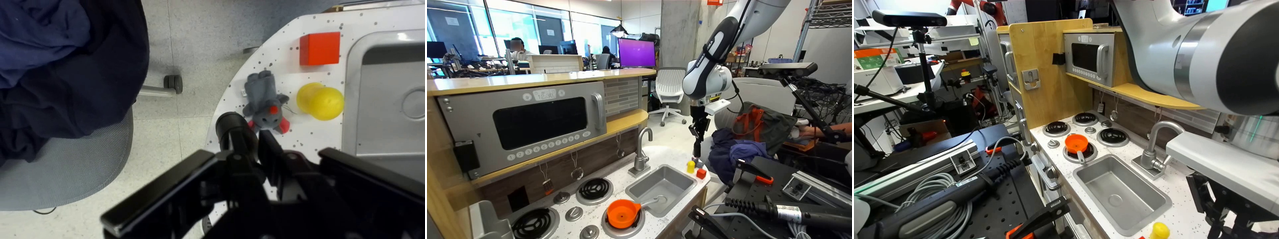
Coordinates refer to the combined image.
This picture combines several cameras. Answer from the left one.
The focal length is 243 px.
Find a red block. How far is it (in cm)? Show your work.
Location: (320, 48)
Edges: (319, 33), (319, 65)
Size in pixels = 65 - 33 = 32 px
Physical size ≈ 2.9 cm
Distance = focal length * physical size / size in pixels = 243 * 2.9 / 32 = 22.0 cm
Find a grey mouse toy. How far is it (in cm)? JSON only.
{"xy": [264, 96], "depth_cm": 24.6}
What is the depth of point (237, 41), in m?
0.78
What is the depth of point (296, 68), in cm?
26.0
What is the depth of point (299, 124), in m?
0.27
